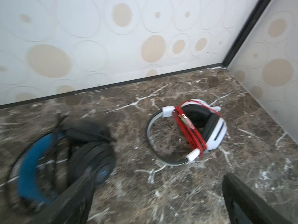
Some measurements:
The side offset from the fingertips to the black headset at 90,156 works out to 132 mm left.
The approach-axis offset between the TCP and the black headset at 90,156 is 131 mm.
